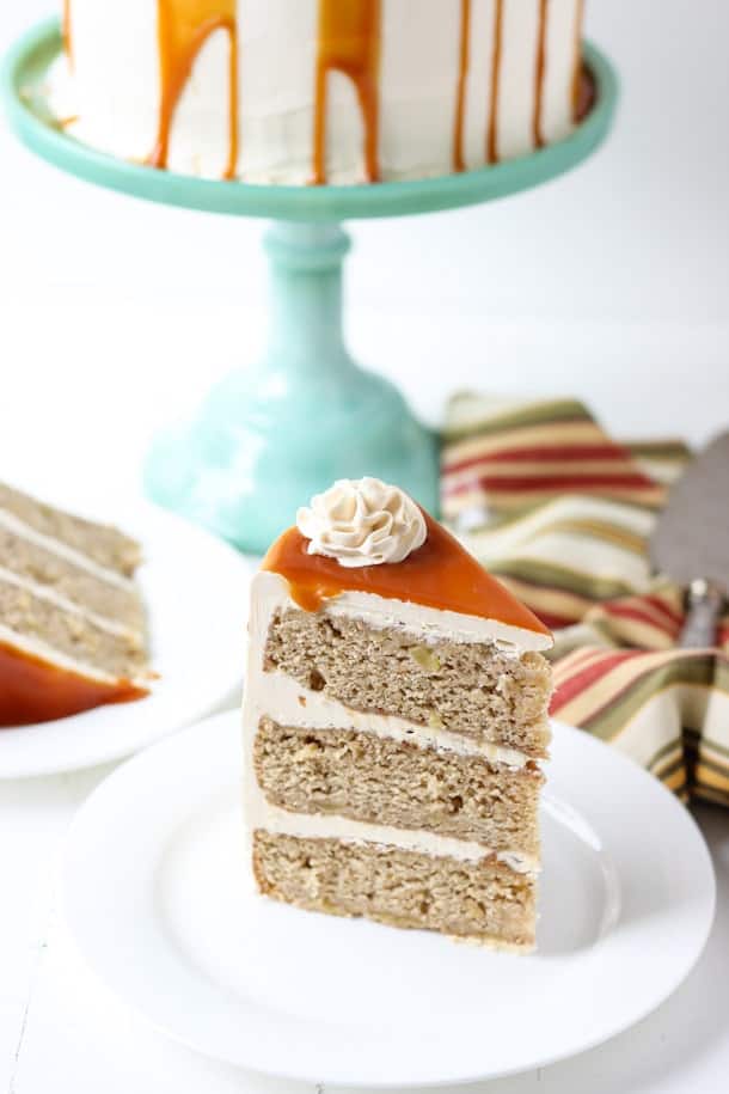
Q1. Estimate the distance from the camera to the cake stand column.
A: 3139 mm
B: 1893 mm
C: 1141 mm
A1. C

Q2. Estimate how far from the lens the second white plate at <374, 972> is.
A: 866 mm
B: 544 mm
A2. A

Q3. What's the distance between the green and red striped napkin at <593, 576> and the second white plate at <374, 972>?
A: 260 mm
B: 145 mm
A3. A

Q4. Find the depth of the slice of cake at <394, 722>.
A: 874 mm
B: 1524 mm
A4. A

Q5. In this picture, how far from the camera is the spot at <508, 172>?
A: 1800 mm
B: 1004 mm
A5. B

